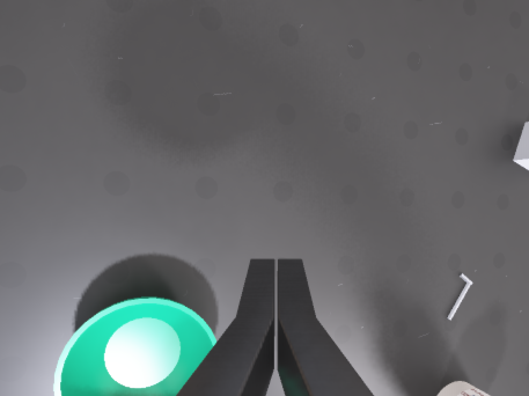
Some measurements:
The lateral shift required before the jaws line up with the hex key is 17.3 cm right.
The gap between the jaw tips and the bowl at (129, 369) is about 16.8 cm.
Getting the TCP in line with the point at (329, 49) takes 4.0 cm right and 6.8 cm up.
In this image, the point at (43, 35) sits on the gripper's left.
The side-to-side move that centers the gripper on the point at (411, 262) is 12.0 cm right.
